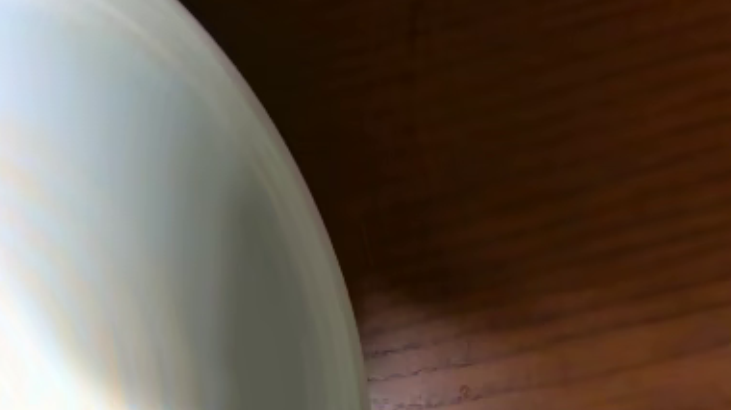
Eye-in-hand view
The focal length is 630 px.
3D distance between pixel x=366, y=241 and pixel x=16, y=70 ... 7.2 cm
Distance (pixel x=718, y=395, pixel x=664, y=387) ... 1.2 cm
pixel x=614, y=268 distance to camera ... 13.3 cm
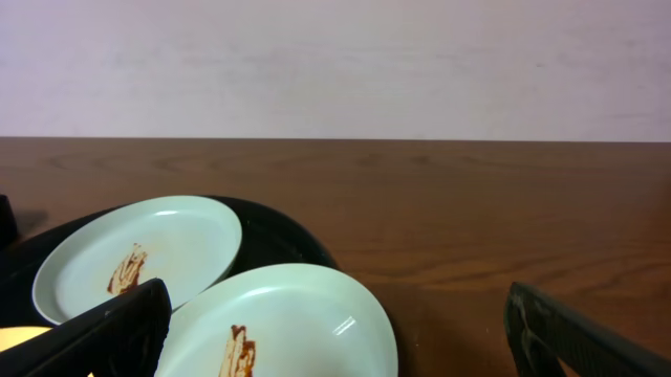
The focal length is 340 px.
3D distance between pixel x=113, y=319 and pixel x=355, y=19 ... 52.1 cm
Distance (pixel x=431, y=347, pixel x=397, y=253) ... 10.0 cm
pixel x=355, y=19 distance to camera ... 50.4 cm
